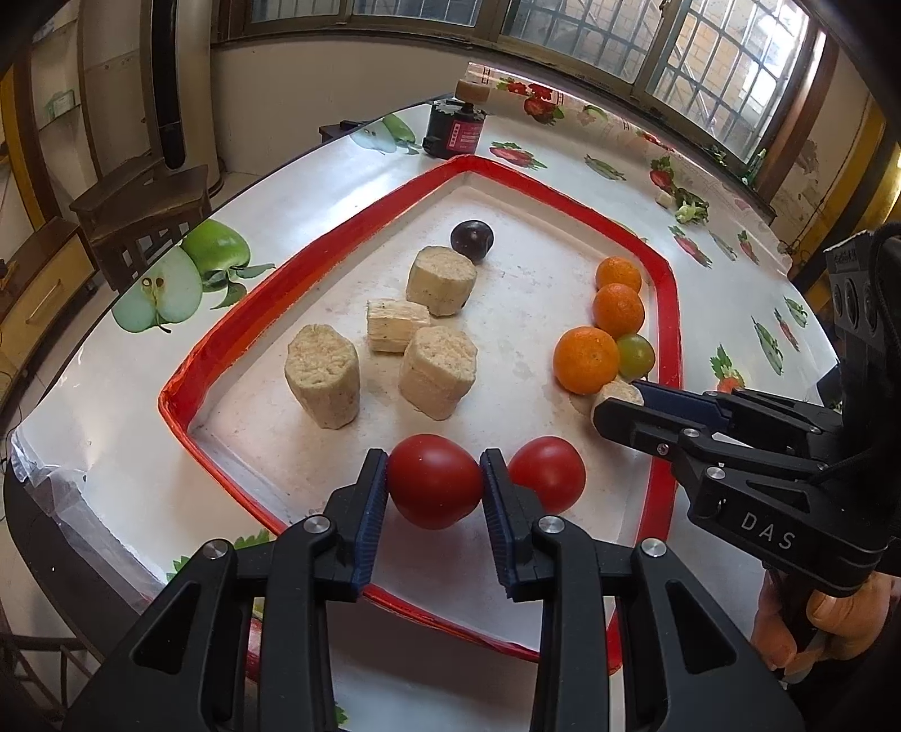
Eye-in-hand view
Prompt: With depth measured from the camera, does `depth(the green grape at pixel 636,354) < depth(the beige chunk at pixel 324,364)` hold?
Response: No.

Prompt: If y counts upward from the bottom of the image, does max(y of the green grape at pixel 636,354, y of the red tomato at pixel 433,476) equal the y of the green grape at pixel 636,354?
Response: Yes.

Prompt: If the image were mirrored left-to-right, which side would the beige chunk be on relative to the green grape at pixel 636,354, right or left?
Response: Right.

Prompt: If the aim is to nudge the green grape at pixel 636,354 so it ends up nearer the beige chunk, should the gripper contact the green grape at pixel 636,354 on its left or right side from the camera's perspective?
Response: Right.

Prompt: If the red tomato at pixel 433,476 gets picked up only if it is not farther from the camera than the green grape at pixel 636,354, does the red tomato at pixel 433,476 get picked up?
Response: Yes.

